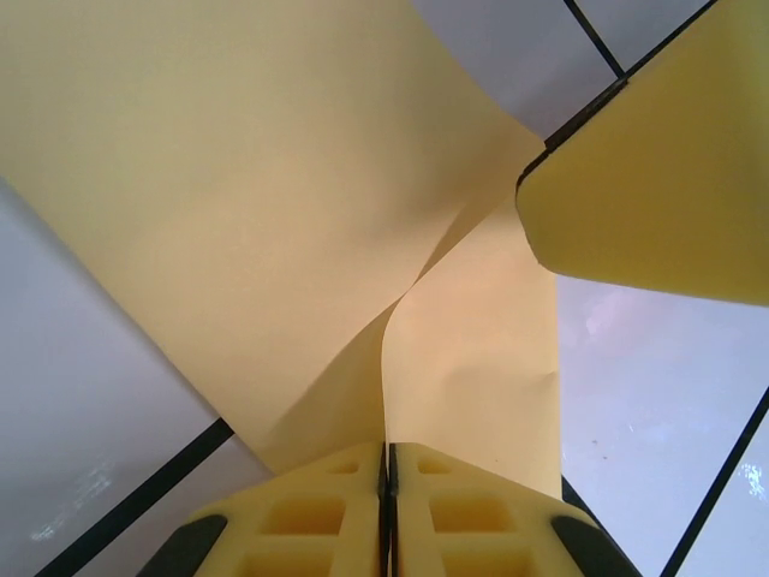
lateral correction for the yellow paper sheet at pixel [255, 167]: left
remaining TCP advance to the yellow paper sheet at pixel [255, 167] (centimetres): 2.9
